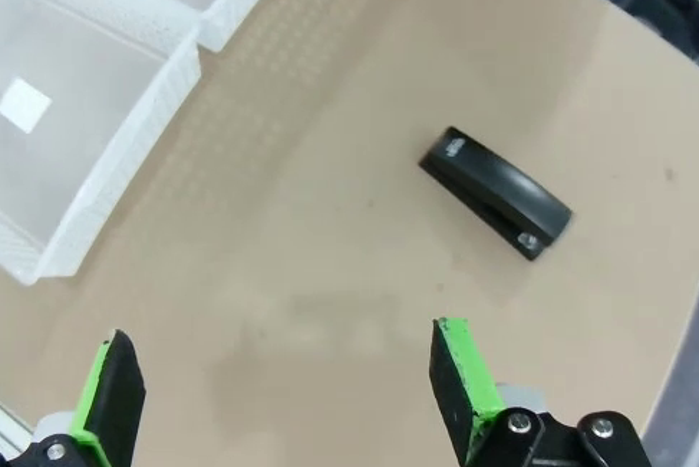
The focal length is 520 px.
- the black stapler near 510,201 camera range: 35 centimeters.
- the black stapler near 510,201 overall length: 11 centimeters.
